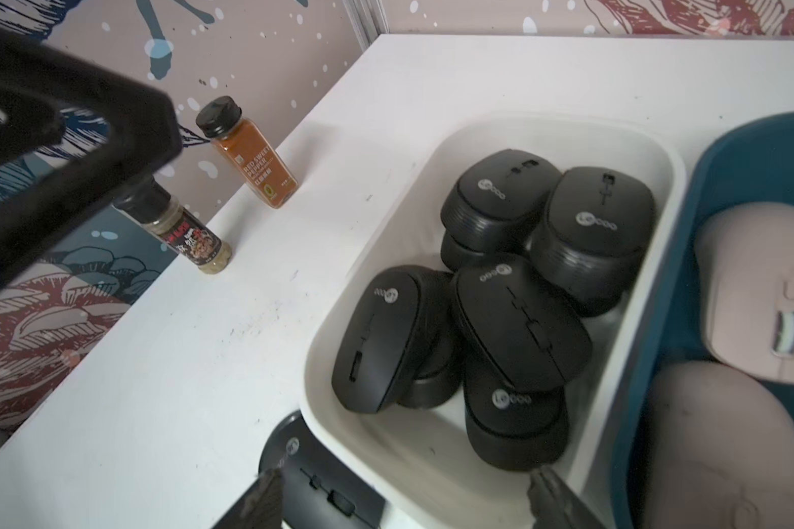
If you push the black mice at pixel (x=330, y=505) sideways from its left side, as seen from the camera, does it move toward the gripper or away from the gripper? Toward the gripper.
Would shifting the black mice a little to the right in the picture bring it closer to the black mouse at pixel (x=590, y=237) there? Yes.
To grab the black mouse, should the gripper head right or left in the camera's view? Right.
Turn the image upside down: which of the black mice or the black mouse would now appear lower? The black mouse.
